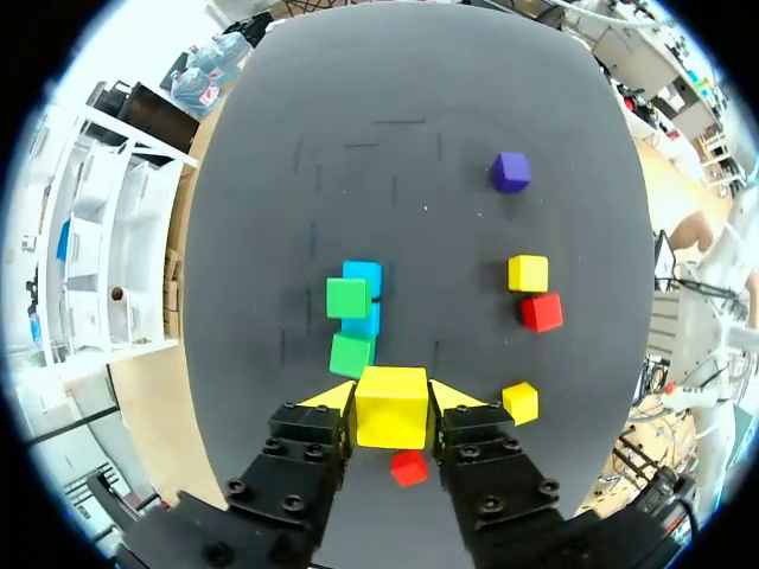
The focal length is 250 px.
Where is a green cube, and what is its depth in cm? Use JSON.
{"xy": [349, 301], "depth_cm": 18.6}
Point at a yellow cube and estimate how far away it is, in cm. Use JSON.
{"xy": [391, 394], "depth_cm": 9.7}
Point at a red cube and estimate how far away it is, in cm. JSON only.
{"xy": [541, 311], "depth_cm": 20.0}
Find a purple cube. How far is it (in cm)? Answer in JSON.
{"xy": [510, 168], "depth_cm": 19.9}
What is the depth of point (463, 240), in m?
0.235
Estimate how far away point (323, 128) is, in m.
0.248
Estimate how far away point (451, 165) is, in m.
0.235
